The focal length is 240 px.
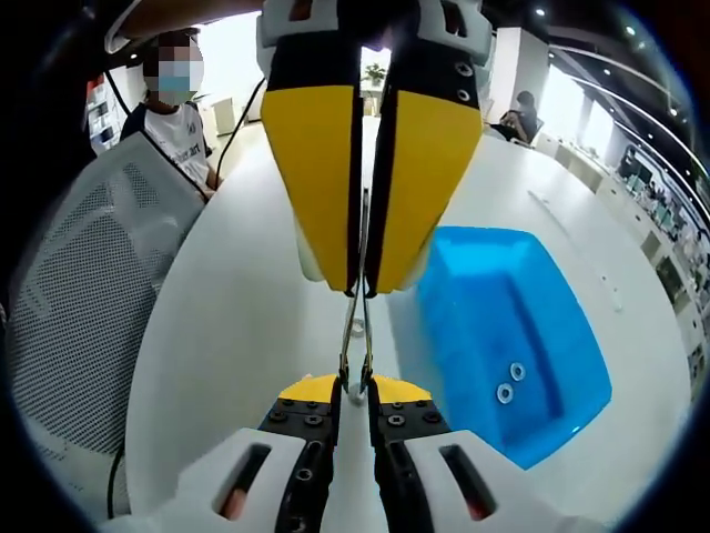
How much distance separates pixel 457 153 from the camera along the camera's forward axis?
0.145ft

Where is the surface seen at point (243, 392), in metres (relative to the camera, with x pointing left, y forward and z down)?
(0.076, 0.129, 0.081)

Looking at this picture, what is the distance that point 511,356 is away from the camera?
0.15 meters

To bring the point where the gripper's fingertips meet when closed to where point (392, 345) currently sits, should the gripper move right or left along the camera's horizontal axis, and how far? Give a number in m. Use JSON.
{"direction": "right", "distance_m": 0.021}

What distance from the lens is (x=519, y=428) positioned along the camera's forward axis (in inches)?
4.28

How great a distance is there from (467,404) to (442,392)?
0.105 ft

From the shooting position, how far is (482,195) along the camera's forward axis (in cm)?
31.7

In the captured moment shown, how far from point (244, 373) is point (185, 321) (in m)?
0.08

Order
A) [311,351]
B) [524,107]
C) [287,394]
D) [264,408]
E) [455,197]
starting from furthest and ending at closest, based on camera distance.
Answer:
[524,107]
[455,197]
[311,351]
[264,408]
[287,394]

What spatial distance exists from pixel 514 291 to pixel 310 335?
0.19 meters

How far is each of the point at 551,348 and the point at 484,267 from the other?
100 mm

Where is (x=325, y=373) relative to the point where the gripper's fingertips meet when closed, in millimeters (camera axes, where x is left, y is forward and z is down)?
(25, 18, 5)

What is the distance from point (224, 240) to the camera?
227mm

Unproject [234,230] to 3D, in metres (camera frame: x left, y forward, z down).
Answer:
(0.139, 0.238, -0.047)

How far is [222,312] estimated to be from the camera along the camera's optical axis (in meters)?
0.17

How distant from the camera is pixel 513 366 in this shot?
5.56 inches

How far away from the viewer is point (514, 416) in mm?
115

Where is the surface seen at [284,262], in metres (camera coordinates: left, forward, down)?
(0.067, 0.208, -0.009)

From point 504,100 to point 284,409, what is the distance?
4.19 metres

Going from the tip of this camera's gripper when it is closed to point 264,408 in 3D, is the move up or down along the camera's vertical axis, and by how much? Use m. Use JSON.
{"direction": "down", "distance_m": 0.025}

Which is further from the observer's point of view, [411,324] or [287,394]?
[411,324]

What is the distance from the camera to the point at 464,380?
0.367 feet

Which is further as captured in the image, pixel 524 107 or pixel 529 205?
pixel 524 107

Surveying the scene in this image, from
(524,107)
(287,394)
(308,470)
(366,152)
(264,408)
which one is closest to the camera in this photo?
(308,470)

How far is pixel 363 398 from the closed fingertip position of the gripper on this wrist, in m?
0.02

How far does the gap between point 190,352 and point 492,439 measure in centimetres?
20.4
